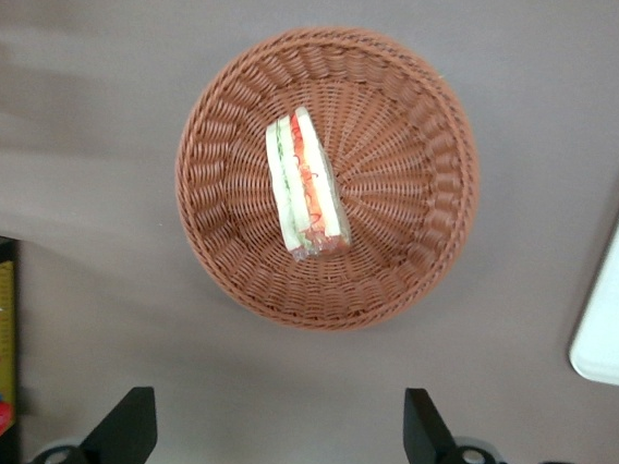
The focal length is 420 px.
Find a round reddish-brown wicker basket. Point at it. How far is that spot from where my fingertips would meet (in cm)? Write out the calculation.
Where the fingertips would meet: pixel (283, 393), depth ≈ 16.3 cm
Round reddish-brown wicker basket: pixel (421, 155), depth ≈ 43.8 cm
Ahead = object depth - fingertip depth = 43.8 - 16.3 = 27.5 cm
Right of the fingertips ≈ 12.3 cm
Down from the fingertips ≈ -16.0 cm
Straight-line distance = √(ahead² + right² + down²) = √(27.5² + 12.3² + (-16.0)²) = 34.1 cm
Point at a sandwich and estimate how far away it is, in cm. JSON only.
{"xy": [306, 186], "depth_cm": 36.8}
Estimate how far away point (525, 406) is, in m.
0.519
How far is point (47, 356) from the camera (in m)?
0.545
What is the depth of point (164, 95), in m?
0.451
